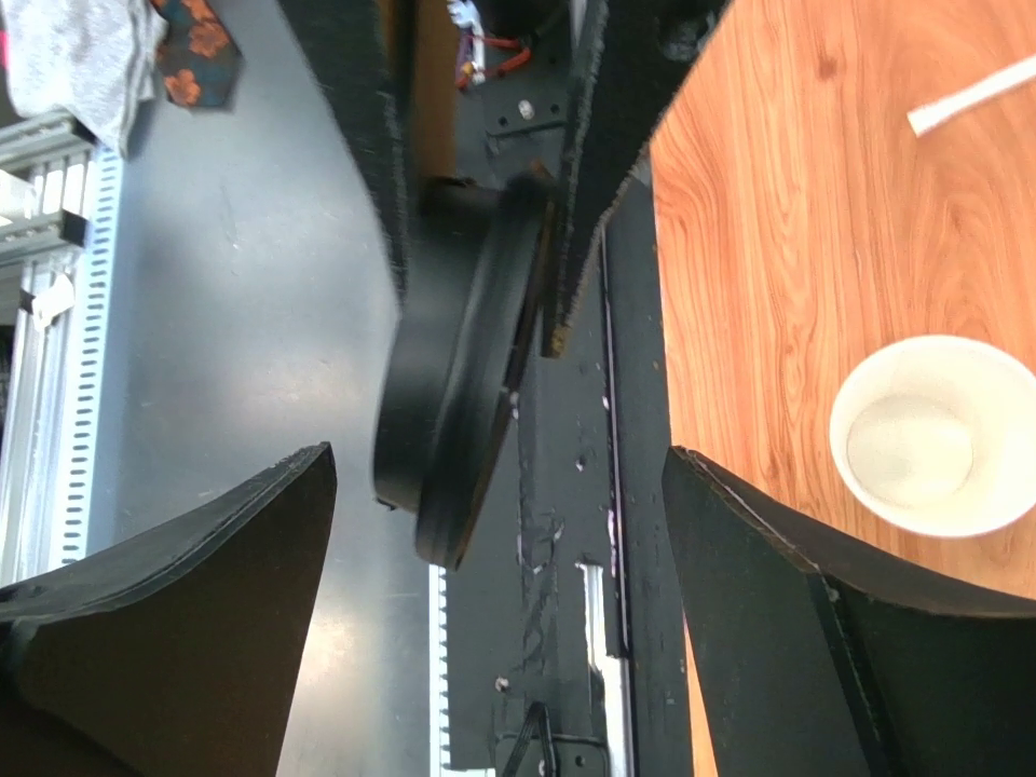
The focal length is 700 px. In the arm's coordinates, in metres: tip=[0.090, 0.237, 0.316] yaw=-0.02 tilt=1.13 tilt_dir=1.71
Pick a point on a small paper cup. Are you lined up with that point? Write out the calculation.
Small paper cup: at (945, 434)
Where the gripper would land, going straight down: (495, 465)
Error right in the image: about 0.156 m
Error up in the image: about 0.042 m
Image right, in the arm's axes = (cos(yaw), sin(yaw)) = (cos(-0.02), sin(-0.02)) = (1.000, -0.020)
Image up, in the arm's axes = (-sin(yaw), cos(yaw)) = (0.020, 1.000)
Move = error right * image right + error up * image up = 0.156 * (1.000, -0.020) + 0.042 * (0.020, 1.000) = (0.157, 0.039) m
New position = tip + move = (0.090, 0.237) + (0.157, 0.039) = (0.247, 0.276) m
Length of the move = sqrt(0.157^2 + 0.039^2) = 0.162 m
Lined up (within 0.02 m)? 0.162 >= 0.02, so no
